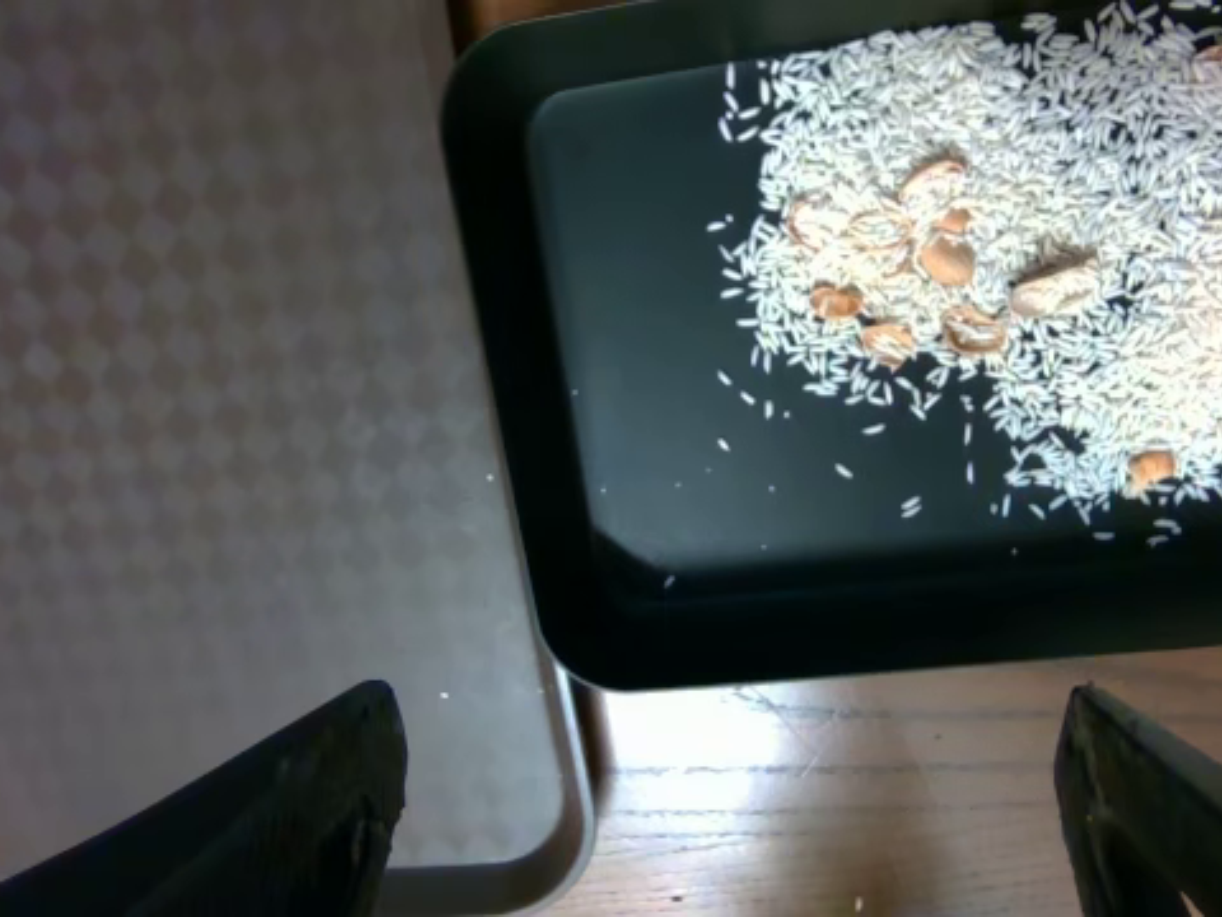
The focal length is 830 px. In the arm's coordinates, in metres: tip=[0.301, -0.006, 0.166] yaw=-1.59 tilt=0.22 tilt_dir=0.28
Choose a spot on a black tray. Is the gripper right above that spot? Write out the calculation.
Black tray: pixel (714, 576)
Spot straight below the gripper: (758, 448)
Offset right in the image ≈ -0.014 m
Offset up in the image ≈ -0.044 m
Image right, in the arm's axes = (cos(yaw), sin(yaw)) = (cos(-1.59), sin(-1.59)) = (-0.019, -1.000)
Image up, in the arm's axes = (-sin(yaw), cos(yaw)) = (1.000, -0.019)
Move = offset right × image right + offset up × image up = -0.014 × (-0.019, -1.000) + (-0.044) × (1.000, -0.019) = (-0.044, 0.015) m
New position = tip + move = (0.301, -0.006) + (-0.044, 0.015) = (0.257, 0.009) m
Length of the move = √((-0.044)² + 0.015²) = 0.046 m
Lined up (within 0.02 m)? 0.046 ≥ 0.02, so no
